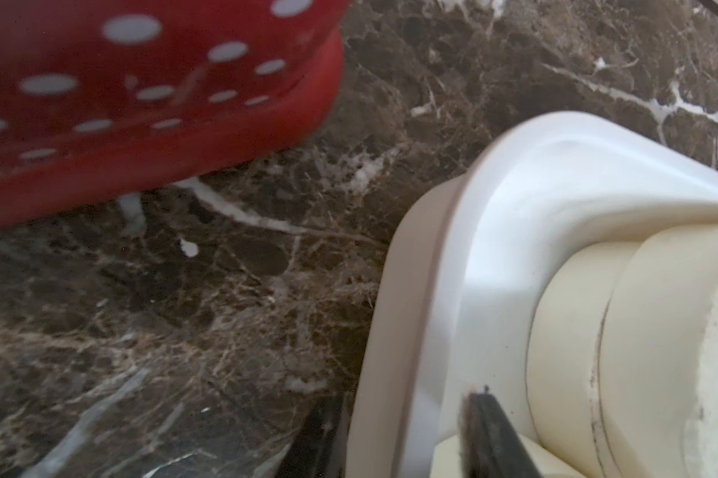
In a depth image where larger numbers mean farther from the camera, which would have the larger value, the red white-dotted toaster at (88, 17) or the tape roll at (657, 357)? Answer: the tape roll
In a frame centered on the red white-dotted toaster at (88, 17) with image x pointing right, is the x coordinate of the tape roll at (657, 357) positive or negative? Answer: positive
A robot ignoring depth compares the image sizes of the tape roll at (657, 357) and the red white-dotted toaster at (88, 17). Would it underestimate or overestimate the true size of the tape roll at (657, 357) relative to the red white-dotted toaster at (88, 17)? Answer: underestimate
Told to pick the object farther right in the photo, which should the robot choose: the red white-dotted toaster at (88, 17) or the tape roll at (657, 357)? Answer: the tape roll
